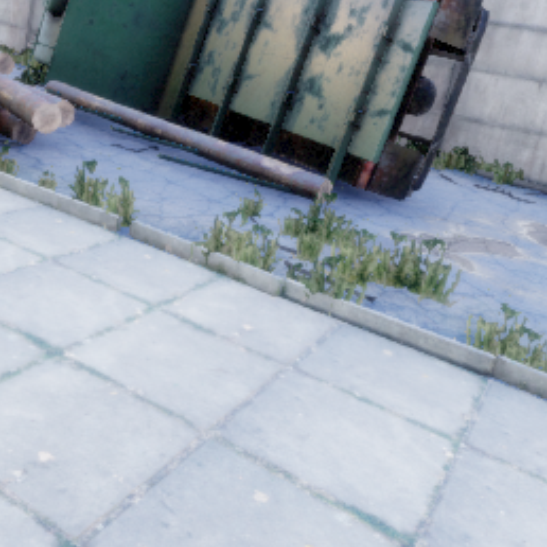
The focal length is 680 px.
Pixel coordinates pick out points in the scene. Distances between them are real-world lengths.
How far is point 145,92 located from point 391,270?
25.8ft

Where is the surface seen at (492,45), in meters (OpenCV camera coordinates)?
(4.09, -4.44, 13.46)

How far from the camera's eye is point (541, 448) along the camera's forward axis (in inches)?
167

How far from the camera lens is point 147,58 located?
12.2m

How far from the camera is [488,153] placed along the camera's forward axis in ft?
46.0

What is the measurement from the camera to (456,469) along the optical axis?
150 inches

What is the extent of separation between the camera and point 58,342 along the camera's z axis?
3.92 meters

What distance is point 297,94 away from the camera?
963cm

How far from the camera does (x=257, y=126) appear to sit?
1067 centimetres

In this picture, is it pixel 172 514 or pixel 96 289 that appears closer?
pixel 172 514

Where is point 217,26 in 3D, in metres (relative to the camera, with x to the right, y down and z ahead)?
(-0.99, -4.35, 11.45)

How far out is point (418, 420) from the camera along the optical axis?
13.7ft

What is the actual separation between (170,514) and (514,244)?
268 inches

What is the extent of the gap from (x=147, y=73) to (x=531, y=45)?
23.4 feet

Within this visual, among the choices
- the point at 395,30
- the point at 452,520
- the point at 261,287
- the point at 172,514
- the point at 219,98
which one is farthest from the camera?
the point at 219,98

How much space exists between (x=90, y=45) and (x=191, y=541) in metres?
10.5

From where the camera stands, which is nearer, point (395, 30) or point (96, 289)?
point (96, 289)

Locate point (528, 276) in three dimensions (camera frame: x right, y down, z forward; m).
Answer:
(2.50, -0.04, 7.55)

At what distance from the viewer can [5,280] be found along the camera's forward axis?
177 inches

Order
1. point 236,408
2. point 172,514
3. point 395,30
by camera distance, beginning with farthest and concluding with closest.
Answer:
point 395,30
point 236,408
point 172,514

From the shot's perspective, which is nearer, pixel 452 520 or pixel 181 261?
pixel 452 520

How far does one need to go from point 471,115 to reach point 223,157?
689 cm

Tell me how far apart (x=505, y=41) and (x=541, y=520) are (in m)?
11.7
